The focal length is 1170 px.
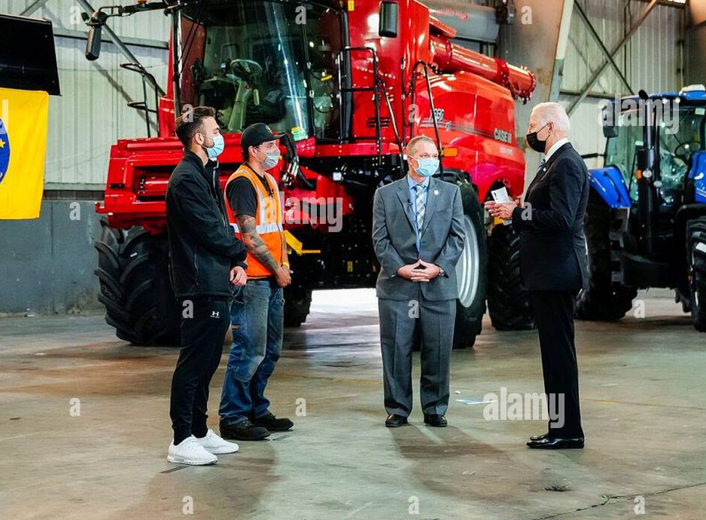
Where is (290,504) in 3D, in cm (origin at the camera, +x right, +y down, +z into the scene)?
(-25, 98, 470)

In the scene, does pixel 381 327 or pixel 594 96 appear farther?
pixel 594 96

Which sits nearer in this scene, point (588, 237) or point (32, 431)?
point (32, 431)

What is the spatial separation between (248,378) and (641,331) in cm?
775

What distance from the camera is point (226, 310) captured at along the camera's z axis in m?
5.72

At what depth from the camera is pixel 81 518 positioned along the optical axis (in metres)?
4.45

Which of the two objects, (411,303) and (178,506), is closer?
(178,506)

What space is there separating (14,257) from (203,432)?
411 inches

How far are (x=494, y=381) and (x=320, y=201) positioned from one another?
2563 mm

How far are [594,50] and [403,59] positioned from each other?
14.3 m

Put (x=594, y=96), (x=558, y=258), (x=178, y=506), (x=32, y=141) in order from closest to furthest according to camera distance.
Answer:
1. (x=178, y=506)
2. (x=558, y=258)
3. (x=32, y=141)
4. (x=594, y=96)

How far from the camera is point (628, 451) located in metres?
5.90

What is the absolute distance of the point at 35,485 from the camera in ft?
16.6

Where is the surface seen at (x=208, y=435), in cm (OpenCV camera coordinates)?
(-72, 88, 584)

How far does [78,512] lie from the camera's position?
14.9ft

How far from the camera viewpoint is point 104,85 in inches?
661

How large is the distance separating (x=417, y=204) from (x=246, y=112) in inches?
134

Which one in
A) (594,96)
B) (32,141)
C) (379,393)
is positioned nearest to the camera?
(379,393)

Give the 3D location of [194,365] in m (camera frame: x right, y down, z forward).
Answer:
(-0.76, 0.51, 5.62)

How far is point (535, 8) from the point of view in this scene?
2198cm

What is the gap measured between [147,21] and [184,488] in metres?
13.3

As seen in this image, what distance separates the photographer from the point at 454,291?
698 centimetres

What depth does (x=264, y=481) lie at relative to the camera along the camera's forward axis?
5163mm
